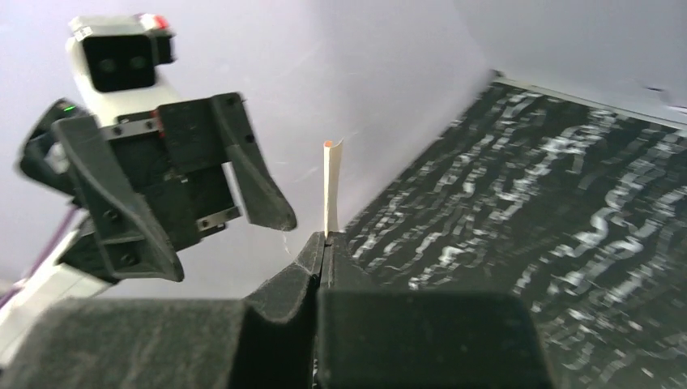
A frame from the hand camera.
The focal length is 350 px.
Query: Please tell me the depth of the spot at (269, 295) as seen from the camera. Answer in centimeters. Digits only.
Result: 7.9
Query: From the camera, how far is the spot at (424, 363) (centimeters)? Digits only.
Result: 3.0
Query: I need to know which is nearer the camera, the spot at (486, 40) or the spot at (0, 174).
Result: spot at (0, 174)
